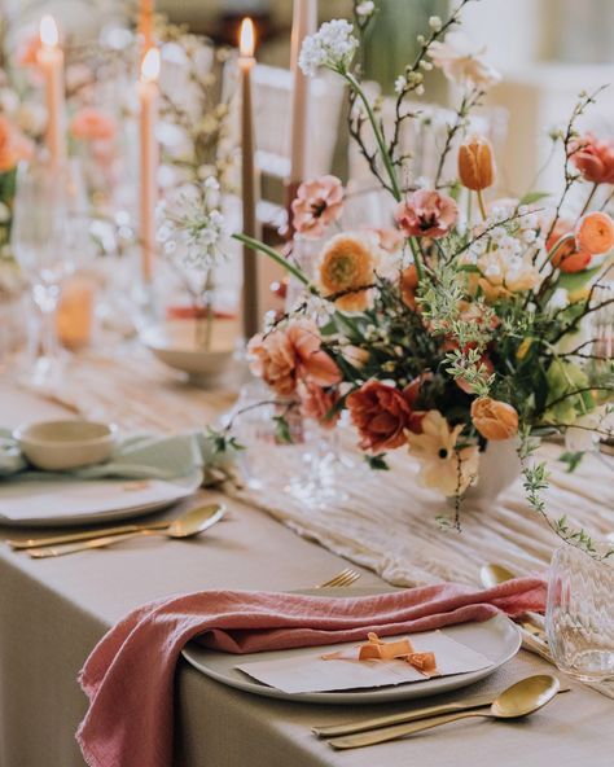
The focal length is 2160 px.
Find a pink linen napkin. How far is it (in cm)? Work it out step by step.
Pixel: (248, 629)
Edge pixels: (88, 695), (539, 578)
Apparent span = sqrt((539 - 88)**2 + (695 - 578)**2) = 466 px
Real span ~ 35.8 cm
Distance from the camera = focal length * real span / apparent span = 2160 * 35.8 / 466 = 165.9 cm
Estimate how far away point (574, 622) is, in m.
1.646
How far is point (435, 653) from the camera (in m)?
1.632
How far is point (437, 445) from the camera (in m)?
1.922
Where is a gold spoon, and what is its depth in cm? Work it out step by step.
Pixel: (499, 710)
Edge pixels: (333, 746), (558, 687)
Apparent span = sqrt((558 - 333)**2 + (746 - 687)**2) = 233 px
Real span ~ 16.9 cm
Distance from the camera = focal length * real span / apparent span = 2160 * 16.9 / 233 = 156.7 cm
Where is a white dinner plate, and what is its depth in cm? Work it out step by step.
Pixel: (470, 635)
Edge pixels: (188, 661), (517, 651)
Apparent span = sqrt((517 - 188)**2 + (661 - 651)**2) = 329 px
Real span ~ 24.8 cm
Distance from the camera = focal length * real span / apparent span = 2160 * 24.8 / 329 = 162.8 cm
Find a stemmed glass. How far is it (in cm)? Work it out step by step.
Pixel: (43, 253)
Edge pixels: (35, 162), (48, 382)
Apparent span = sqrt((48 - 35)**2 + (382 - 162)**2) = 220 px
Real span ~ 26.5 cm
Distance from the camera = focal length * real span / apparent span = 2160 * 26.5 / 220 = 260.2 cm
